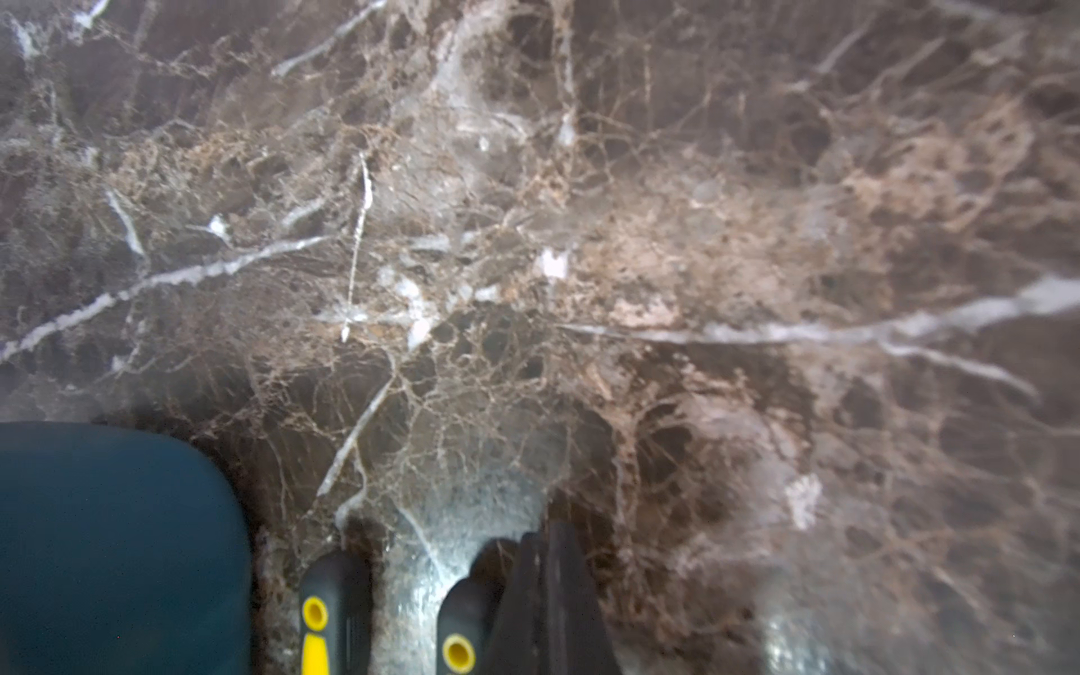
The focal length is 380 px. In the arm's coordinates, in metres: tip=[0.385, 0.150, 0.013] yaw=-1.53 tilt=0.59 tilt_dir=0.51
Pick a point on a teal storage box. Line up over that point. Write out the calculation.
Teal storage box: at (117, 555)
Going straight down, the gripper lands at: (543, 544)
Gap right in the picture ≈ -0.091 m
Gap up in the picture ≈ 0.003 m
Picture right, in the arm's axes = (cos(yaw), sin(yaw)) = (cos(-1.53), sin(-1.53)) = (0.041, -0.999)
Picture up, in the arm's axes = (-sin(yaw), cos(yaw)) = (0.999, 0.041)
Move = gap right · picture right + gap up · picture up = -0.091 · (0.041, -0.999) + 0.003 · (0.999, 0.041) = (-0.001, 0.091) m
New position = tip + move = (0.385, 0.150) + (-0.001, 0.091) = (0.384, 0.241) m
Distance to move = √((-0.001)² + 0.091²) = 0.091 m
Lined up before moving (within 0.02 m)? 0.091 ≥ 0.02, so no
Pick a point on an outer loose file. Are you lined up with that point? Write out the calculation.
Outer loose file: at (461, 630)
Going straight down, the gripper lands at: (543, 544)
Gap right in the picture ≈ -0.017 m
Gap up in the picture ≈ -0.014 m
Picture right, in the arm's axes = (cos(yaw), sin(yaw)) = (cos(-1.53), sin(-1.53)) = (0.041, -0.999)
Picture up, in the arm's axes = (-sin(yaw), cos(yaw)) = (0.999, 0.041)
Move = gap right · picture right + gap up · picture up = -0.017 · (0.041, -0.999) + (-0.014) · (0.999, 0.041) = (-0.015, 0.016) m
New position = tip + move = (0.385, 0.150) + (-0.015, 0.016) = (0.370, 0.166) m
Distance to move = √((-0.015)² + 0.016²) = 0.022 m
Lined up (within 0.02 m)? 0.022 ≥ 0.02, so no
